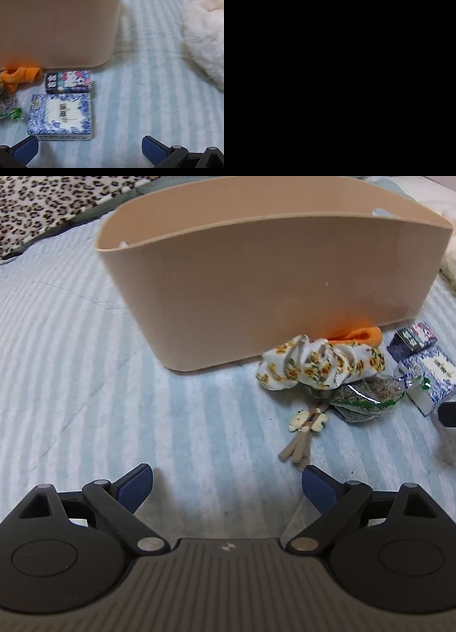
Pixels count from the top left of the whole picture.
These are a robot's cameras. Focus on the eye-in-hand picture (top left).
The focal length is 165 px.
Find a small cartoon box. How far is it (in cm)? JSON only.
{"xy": [69, 81], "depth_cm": 17.7}
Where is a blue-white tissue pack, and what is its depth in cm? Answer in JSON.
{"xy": [61, 116], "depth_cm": 15.8}
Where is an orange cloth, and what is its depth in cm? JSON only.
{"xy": [20, 75], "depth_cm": 18.0}
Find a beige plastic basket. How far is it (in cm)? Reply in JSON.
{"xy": [31, 21], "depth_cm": 13.6}
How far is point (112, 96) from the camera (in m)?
0.193
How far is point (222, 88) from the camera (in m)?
0.191
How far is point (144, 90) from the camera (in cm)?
19.5
